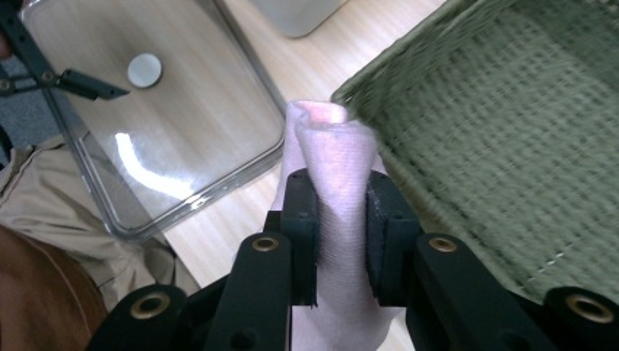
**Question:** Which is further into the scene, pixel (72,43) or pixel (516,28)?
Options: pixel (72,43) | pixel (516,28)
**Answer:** pixel (72,43)

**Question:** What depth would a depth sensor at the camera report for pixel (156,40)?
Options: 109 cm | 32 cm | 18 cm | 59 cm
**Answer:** 32 cm

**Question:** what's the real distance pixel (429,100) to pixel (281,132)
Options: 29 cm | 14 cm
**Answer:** 14 cm

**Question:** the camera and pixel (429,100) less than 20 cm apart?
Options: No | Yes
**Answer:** No

